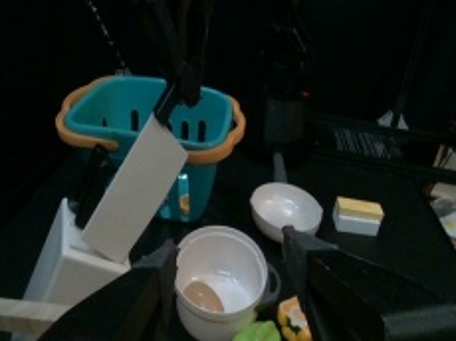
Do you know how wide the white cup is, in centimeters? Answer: 12 cm
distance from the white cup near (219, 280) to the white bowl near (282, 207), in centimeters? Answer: 19 cm
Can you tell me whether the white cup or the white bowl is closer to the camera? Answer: the white cup
